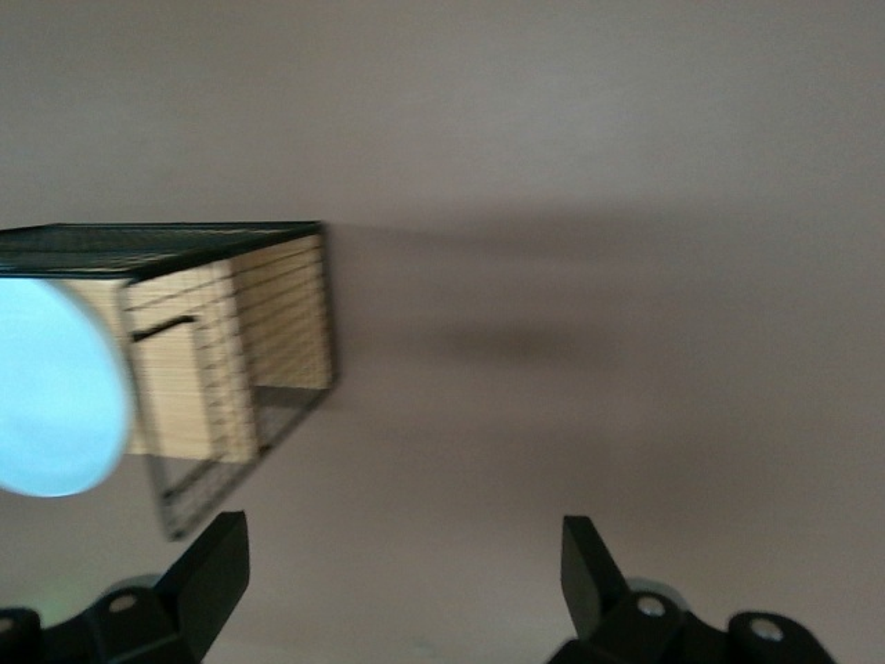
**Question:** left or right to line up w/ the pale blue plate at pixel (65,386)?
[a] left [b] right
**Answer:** a

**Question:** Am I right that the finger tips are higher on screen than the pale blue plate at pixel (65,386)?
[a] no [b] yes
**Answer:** a

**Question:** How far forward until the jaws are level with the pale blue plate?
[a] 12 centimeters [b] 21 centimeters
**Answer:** b

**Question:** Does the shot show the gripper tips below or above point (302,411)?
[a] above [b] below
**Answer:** b

